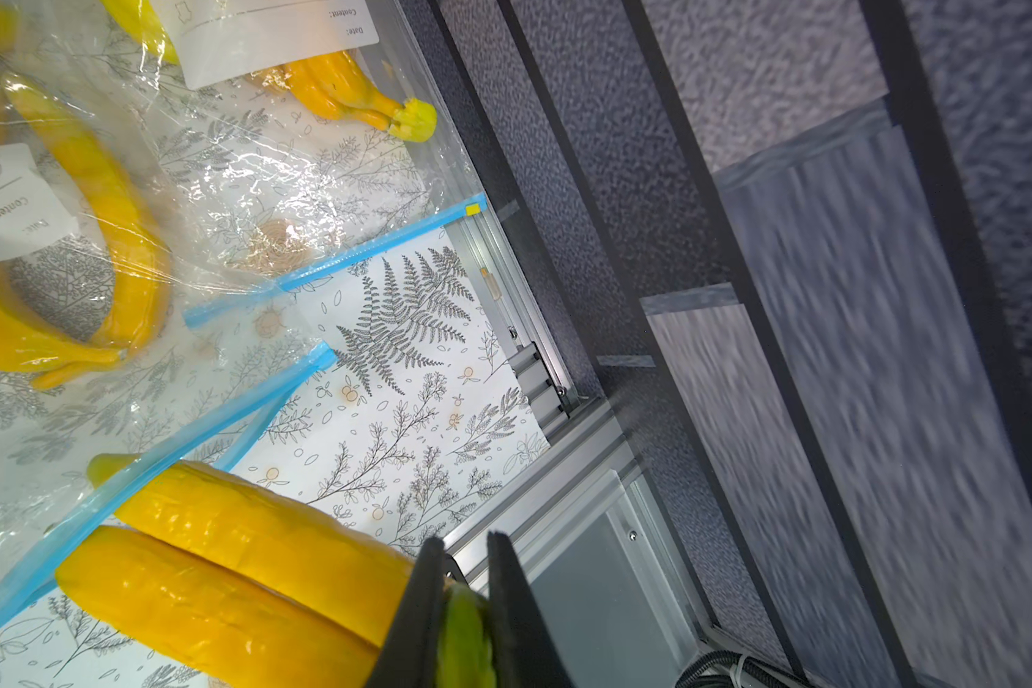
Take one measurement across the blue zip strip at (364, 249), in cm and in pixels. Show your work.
Physical span ≈ 26.6 cm
Opposite edges: (184, 321), (485, 202)
Span in pixels = √((485 − 184)² + (321 − 202)²) = 324 px
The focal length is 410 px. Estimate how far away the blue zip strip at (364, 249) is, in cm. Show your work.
Distance = focal length × physical span / span in pixels = 410 × 26.6 / 324 = 33.7 cm
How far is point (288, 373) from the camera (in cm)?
32.4
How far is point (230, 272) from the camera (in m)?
0.31
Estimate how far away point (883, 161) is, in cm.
18.2
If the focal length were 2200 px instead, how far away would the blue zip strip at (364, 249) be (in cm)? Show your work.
Distance = focal length × physical span / span in pixels = 2200 × 26.6 / 324 = 180.6 cm
